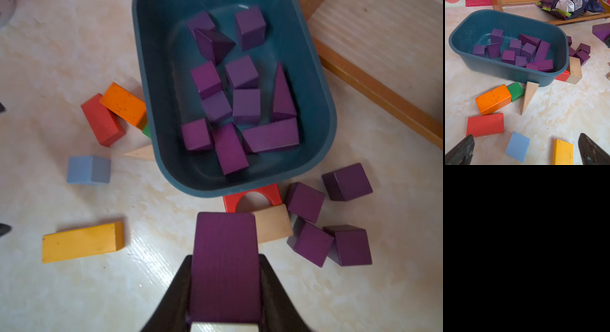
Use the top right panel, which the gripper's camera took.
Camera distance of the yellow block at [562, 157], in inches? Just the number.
6.5
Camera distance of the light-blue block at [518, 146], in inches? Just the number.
6.0
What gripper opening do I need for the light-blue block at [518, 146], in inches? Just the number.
1.1
